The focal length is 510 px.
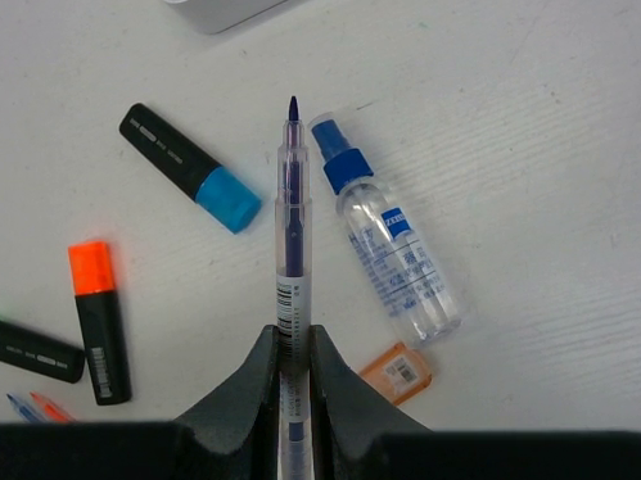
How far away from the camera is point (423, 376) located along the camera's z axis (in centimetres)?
26.1

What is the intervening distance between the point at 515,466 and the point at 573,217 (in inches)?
10.03

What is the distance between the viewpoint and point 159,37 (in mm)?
320

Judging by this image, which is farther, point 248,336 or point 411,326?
point 248,336

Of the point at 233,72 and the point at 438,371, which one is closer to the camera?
the point at 438,371

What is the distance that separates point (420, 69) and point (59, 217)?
0.249m

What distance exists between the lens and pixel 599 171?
25.6cm

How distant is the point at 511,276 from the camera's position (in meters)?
0.264

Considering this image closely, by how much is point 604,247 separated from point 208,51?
247mm

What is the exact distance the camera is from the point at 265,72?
302mm

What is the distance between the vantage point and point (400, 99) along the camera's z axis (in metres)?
0.282

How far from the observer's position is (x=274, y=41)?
11.86 inches

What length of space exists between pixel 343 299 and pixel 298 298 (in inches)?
5.95

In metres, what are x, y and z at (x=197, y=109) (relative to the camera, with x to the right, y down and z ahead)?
(-0.076, -0.080, 0.312)

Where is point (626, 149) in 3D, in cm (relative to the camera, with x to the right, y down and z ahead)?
(15.0, -4.4, 25.4)

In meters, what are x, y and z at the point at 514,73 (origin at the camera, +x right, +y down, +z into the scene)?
(0.100, -0.085, 0.268)

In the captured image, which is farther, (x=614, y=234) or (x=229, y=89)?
(x=229, y=89)

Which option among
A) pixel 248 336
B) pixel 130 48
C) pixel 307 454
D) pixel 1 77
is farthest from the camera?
pixel 1 77

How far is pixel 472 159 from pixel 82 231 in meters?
0.248

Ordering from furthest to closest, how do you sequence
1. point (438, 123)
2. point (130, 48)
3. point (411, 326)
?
point (130, 48)
point (438, 123)
point (411, 326)

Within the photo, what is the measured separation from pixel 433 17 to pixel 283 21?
0.085 metres

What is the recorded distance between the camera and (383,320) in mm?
280

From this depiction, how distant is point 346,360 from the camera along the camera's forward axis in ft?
0.932
